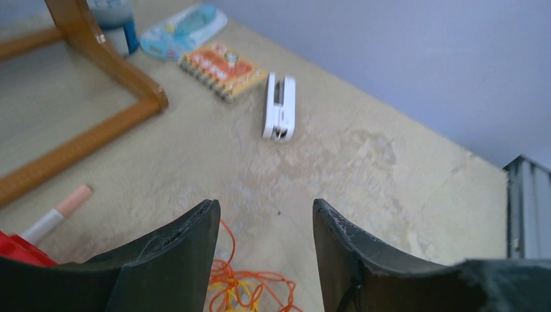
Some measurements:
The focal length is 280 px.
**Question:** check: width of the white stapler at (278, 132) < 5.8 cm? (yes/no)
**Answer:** Yes.

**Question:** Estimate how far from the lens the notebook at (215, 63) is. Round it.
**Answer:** 40 cm.

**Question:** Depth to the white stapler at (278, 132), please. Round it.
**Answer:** 35 cm.

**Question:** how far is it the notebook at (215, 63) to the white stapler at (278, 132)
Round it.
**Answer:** 15 cm.

